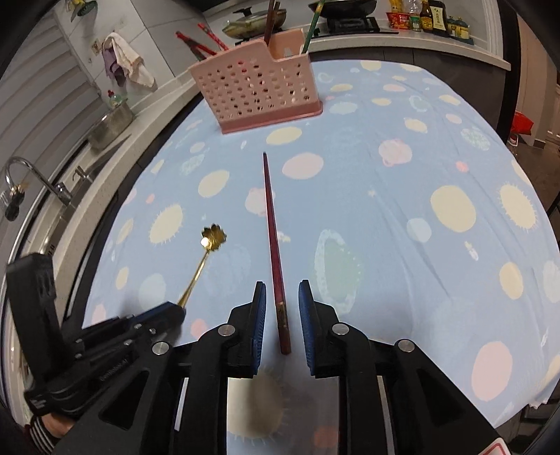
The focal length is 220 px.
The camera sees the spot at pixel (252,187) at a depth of 24.6 centimetres.
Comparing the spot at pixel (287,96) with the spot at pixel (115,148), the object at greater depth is the spot at pixel (115,148).
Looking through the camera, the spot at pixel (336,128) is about 26.5 centimetres away.
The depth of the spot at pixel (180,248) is 23.0 centimetres.
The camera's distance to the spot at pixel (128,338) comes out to 11.4 centimetres.
